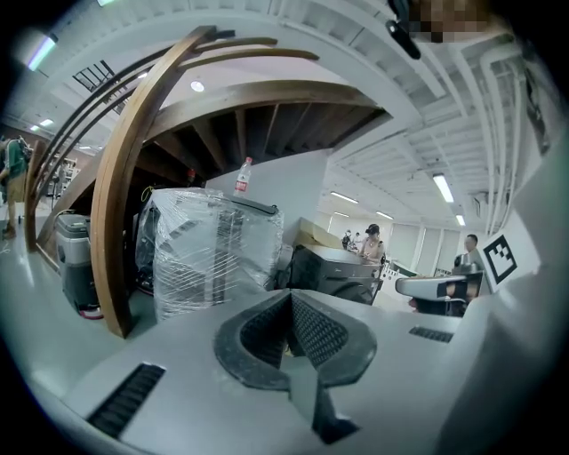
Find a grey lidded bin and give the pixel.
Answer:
(73, 259)

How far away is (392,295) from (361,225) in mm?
3186

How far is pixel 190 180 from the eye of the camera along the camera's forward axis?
1.085 meters

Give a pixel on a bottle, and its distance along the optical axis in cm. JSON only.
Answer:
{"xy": [242, 175], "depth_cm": 66.6}

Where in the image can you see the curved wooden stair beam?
(119, 222)

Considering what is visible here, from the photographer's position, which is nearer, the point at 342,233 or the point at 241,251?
the point at 241,251

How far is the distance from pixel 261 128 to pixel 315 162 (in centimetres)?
126.9

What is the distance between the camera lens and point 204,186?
1771 millimetres

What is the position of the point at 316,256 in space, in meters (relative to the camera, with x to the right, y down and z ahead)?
(0.203, 0.201, 0.873)

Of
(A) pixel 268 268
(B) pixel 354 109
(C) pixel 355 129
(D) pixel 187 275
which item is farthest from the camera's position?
(C) pixel 355 129

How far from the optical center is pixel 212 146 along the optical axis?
3.288ft

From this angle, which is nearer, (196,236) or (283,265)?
(196,236)

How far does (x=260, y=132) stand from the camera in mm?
1126

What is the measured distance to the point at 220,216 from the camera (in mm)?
542

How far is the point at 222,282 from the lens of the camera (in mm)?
560

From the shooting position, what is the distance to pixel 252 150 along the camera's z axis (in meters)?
1.538

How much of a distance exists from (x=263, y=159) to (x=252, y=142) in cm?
51.1

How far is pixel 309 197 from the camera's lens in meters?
2.155

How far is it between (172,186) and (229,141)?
0.895 m

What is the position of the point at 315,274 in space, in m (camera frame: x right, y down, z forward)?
(0.191, 0.311, 0.832)
